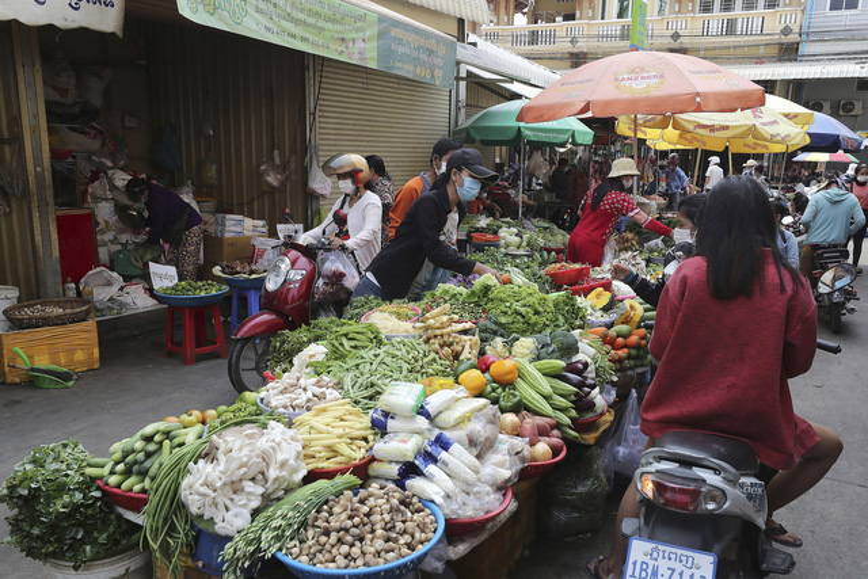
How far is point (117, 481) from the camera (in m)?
2.645
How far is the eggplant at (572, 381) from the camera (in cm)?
387.3
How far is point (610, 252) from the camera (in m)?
7.766
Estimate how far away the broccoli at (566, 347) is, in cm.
414.5
